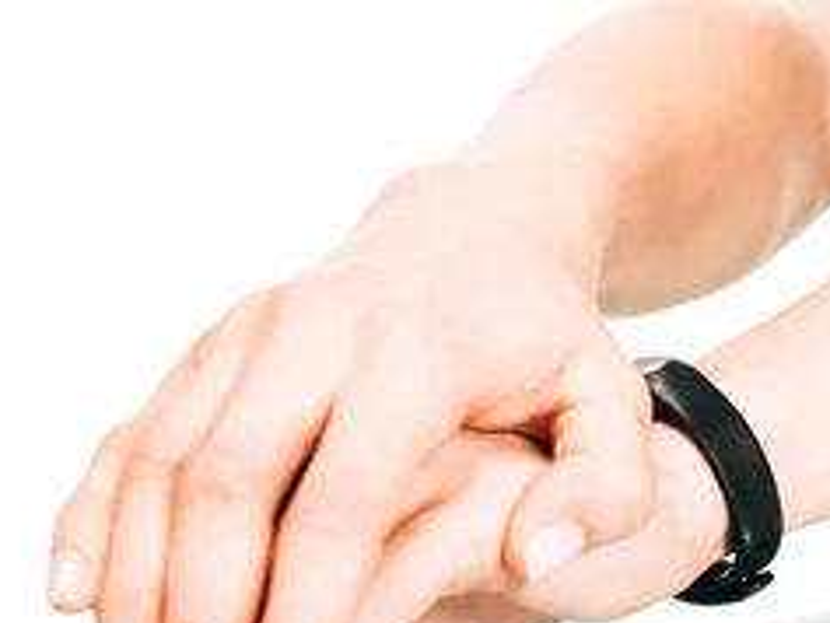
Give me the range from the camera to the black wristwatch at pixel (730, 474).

about 1.154 m

